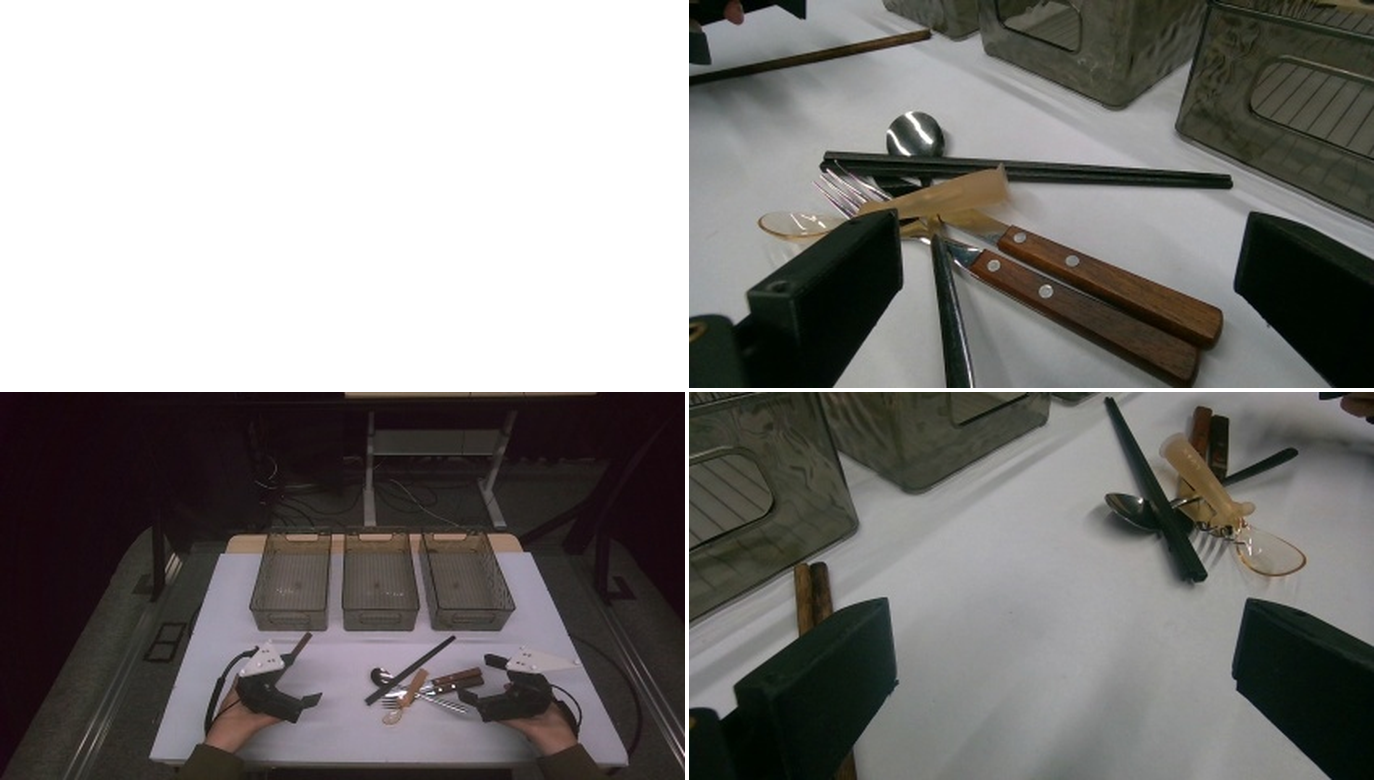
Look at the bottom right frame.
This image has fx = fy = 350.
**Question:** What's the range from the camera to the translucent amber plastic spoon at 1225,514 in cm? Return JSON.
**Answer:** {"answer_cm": 21.9}

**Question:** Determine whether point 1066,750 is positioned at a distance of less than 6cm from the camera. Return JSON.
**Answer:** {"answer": false}

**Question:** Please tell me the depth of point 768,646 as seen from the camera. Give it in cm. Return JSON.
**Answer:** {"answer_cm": 14.5}

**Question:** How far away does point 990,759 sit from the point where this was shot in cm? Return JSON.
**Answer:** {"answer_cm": 12.7}

